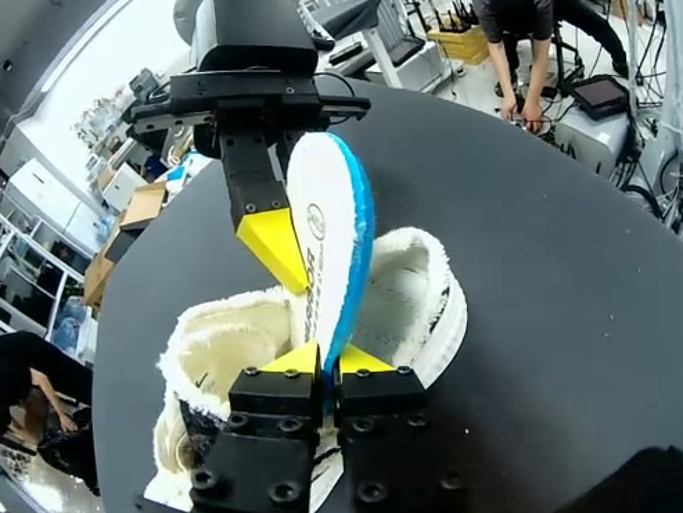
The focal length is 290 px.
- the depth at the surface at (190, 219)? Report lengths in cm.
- 42 cm
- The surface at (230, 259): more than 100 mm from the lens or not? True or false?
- True
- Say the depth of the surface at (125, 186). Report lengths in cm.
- 285 cm
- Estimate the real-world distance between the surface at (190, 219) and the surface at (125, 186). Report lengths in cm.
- 354 cm
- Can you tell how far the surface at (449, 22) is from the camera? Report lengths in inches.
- 57 in
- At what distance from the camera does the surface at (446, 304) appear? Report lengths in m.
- 0.12 m
